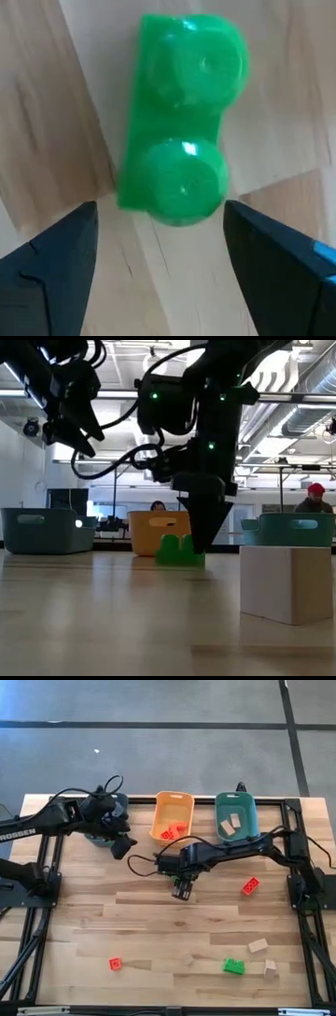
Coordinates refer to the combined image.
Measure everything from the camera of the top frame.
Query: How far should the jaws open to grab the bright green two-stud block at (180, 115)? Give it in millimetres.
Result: Looks like 30 mm.
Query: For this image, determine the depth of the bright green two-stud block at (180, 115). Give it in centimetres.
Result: 10.2 cm from the camera.
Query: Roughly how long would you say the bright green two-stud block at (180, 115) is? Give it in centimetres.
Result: 6.4 cm, roughly.
